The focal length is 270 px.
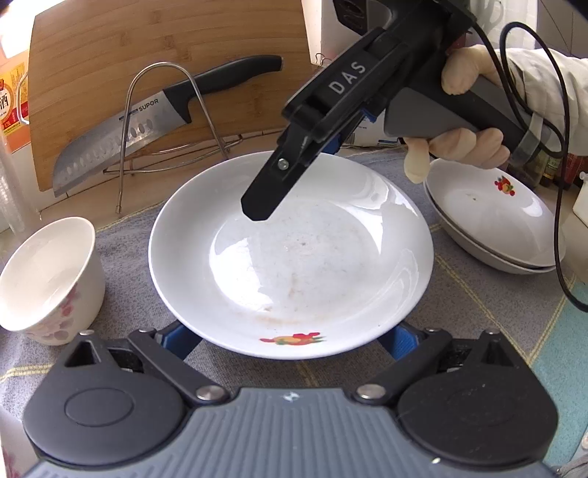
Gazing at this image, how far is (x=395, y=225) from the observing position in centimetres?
17.2

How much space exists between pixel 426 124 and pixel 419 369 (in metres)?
0.151

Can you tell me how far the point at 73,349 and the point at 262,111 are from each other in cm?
29.0

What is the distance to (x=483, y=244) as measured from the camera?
18.2 centimetres

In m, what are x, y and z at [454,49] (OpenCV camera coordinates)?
(0.108, -0.131, 0.120)

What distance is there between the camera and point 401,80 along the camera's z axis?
0.126 metres

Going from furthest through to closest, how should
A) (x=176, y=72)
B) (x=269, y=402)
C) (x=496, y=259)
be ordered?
(x=176, y=72) > (x=496, y=259) > (x=269, y=402)

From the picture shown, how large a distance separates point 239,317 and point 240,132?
0.722 feet

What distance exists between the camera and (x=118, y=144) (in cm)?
23.6

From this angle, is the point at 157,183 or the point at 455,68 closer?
the point at 455,68

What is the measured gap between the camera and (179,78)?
0.773 ft

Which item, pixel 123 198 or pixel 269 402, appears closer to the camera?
pixel 269 402

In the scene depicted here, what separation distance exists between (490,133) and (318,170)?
0.135 meters

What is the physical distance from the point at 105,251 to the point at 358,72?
254 mm

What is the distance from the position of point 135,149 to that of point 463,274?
1.135ft

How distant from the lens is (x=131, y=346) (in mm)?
81

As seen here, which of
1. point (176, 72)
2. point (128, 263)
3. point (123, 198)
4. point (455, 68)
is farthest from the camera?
point (123, 198)

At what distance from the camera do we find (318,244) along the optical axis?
0.187 meters

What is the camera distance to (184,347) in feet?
0.373

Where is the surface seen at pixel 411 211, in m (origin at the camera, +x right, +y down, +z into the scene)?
(0.077, -0.023, 0.163)

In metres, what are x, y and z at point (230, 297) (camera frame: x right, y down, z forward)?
(-0.036, 0.030, 0.160)

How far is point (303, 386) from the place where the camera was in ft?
0.486

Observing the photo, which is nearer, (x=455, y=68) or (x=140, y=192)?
(x=455, y=68)
